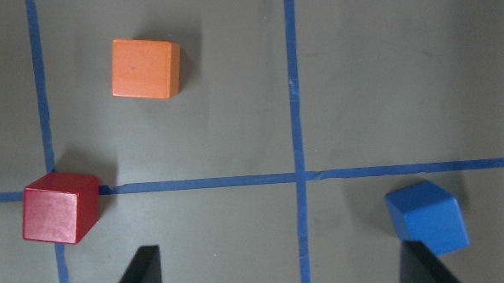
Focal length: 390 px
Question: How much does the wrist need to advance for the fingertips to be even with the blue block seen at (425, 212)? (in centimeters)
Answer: 18.5

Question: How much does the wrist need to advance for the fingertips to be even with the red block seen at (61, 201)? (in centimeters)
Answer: 17.8

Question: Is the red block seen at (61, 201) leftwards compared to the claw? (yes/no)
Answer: yes

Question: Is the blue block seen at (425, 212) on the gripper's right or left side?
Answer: right

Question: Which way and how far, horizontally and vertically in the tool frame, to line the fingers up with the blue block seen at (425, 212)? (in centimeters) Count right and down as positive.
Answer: 14.3, 5.1

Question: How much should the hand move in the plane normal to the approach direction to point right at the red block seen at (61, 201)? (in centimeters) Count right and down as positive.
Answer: -17.7, 3.9

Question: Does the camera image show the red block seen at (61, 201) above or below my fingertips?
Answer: above

